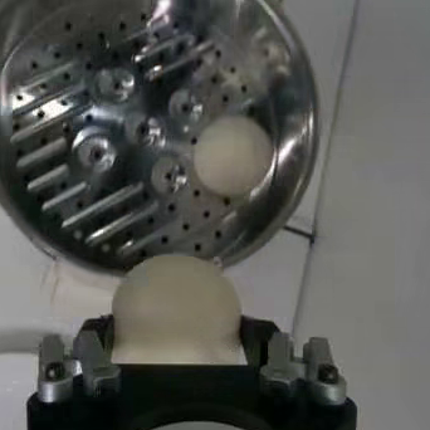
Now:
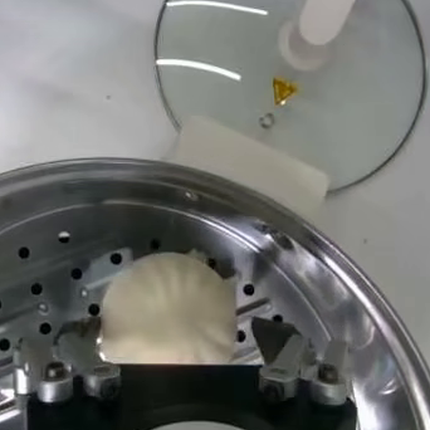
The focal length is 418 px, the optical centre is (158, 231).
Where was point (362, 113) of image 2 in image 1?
out of view
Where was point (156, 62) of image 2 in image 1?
out of view
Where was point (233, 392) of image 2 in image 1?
on the gripper
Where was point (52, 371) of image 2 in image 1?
on the gripper
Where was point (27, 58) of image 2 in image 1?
out of view
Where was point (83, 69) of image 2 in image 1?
out of view
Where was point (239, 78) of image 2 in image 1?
out of view
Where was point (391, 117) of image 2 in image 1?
out of view
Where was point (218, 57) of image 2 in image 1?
out of view
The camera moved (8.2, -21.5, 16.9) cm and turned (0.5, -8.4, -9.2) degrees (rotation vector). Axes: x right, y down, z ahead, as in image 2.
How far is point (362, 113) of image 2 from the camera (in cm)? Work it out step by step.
In image 1: out of view, so can't triangulate
Estimated depth ≈ 42.1 cm
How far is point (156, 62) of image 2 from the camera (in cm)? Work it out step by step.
In image 1: out of view, so can't triangulate
Estimated depth ≈ 41.9 cm
